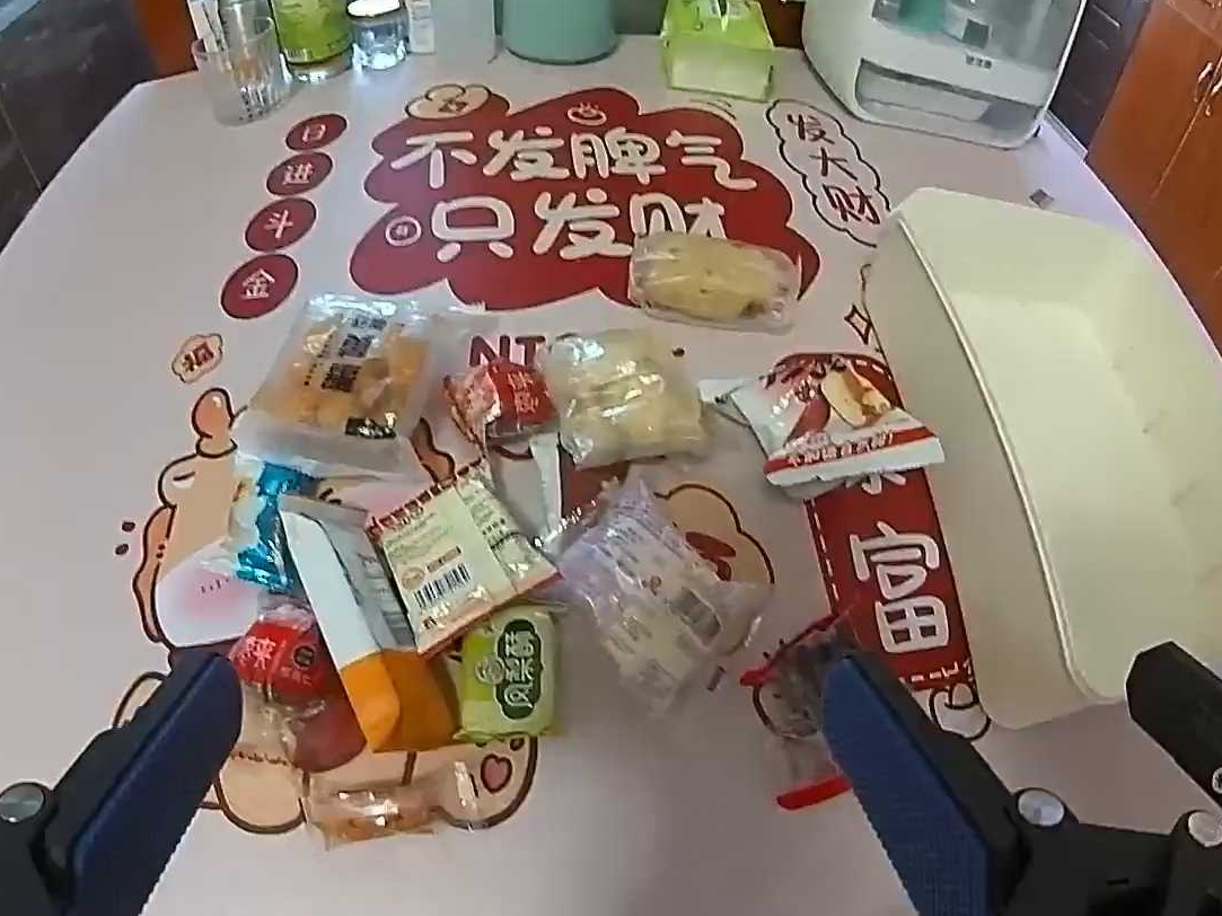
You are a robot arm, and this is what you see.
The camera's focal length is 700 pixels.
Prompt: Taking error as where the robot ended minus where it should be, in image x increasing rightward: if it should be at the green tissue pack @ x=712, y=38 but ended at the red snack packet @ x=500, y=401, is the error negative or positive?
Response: Negative.

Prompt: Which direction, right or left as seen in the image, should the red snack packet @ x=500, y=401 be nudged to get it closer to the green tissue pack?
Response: Right.

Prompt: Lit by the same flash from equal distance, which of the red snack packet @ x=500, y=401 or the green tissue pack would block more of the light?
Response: The green tissue pack.

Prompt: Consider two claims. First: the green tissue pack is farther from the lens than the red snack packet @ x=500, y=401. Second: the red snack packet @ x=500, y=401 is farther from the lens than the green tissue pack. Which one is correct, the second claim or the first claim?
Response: The first claim.

